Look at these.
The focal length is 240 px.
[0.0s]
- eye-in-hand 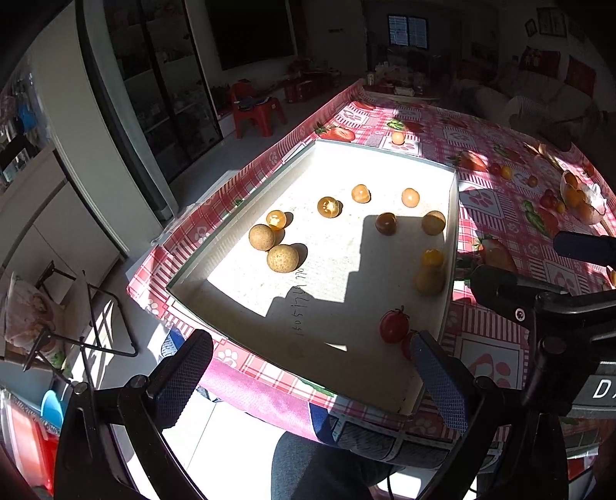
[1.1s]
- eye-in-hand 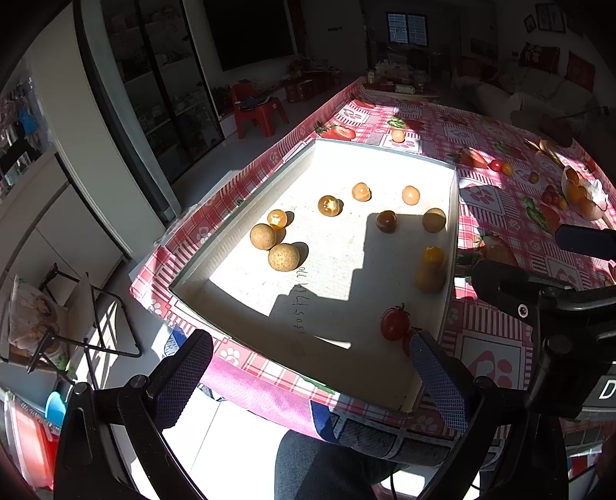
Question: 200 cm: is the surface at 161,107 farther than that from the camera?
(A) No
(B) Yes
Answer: (A) No

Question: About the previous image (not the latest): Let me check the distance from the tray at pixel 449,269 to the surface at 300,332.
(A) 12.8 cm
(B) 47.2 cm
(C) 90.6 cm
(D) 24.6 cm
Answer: (A) 12.8 cm

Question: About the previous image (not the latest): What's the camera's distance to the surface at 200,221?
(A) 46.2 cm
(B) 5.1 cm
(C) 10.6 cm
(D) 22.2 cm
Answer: (D) 22.2 cm

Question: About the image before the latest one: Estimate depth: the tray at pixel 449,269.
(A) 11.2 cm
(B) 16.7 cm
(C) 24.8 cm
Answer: (B) 16.7 cm

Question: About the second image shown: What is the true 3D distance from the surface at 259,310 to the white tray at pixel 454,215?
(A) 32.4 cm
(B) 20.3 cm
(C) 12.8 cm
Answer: (B) 20.3 cm

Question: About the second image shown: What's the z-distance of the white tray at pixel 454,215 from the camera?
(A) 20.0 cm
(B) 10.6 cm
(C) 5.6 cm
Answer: (A) 20.0 cm

